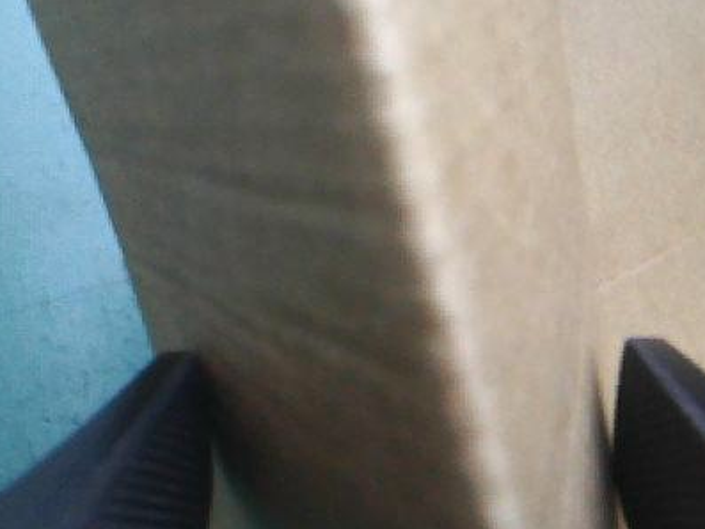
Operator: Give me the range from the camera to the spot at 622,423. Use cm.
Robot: About 11.6 centimetres
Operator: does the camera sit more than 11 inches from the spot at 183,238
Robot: No
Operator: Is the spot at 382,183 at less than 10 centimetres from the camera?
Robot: Yes
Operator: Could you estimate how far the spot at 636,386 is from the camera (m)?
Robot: About 0.108 metres
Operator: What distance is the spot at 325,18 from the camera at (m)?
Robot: About 0.068 metres
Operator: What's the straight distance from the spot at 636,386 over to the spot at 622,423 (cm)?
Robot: About 0.9 centimetres
